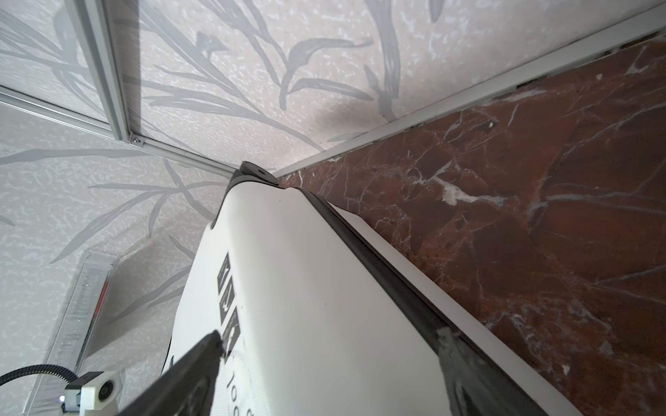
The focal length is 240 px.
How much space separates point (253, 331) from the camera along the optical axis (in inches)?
5.16

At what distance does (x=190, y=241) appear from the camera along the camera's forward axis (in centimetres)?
75.2

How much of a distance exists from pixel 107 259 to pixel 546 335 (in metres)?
0.869

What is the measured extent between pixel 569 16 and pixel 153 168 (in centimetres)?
89.2

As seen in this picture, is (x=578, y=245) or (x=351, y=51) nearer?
(x=578, y=245)

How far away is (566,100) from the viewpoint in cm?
22.2

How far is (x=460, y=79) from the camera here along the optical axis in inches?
12.22

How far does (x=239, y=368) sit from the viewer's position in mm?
129

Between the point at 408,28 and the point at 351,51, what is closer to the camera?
the point at 408,28

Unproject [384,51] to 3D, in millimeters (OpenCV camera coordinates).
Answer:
(62, -179, 294)

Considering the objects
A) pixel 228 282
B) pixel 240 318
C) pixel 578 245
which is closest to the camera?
pixel 240 318

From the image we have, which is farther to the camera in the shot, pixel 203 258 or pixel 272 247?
pixel 203 258

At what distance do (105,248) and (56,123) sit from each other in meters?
0.317

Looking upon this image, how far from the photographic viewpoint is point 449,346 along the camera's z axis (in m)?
0.086

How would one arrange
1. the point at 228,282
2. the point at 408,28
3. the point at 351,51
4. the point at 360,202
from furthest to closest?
1. the point at 360,202
2. the point at 351,51
3. the point at 408,28
4. the point at 228,282

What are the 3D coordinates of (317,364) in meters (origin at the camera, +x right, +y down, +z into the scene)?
(-0.008, 0.074, 0.120)

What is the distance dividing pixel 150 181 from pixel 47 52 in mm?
358

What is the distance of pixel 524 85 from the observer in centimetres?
26.6

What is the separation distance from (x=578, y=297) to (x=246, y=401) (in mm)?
244

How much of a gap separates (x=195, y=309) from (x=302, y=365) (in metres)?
0.175

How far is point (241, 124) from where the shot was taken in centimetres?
53.0

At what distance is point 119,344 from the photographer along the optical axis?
24.97 inches

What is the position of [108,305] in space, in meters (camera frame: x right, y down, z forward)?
(-0.608, 0.245, 0.624)
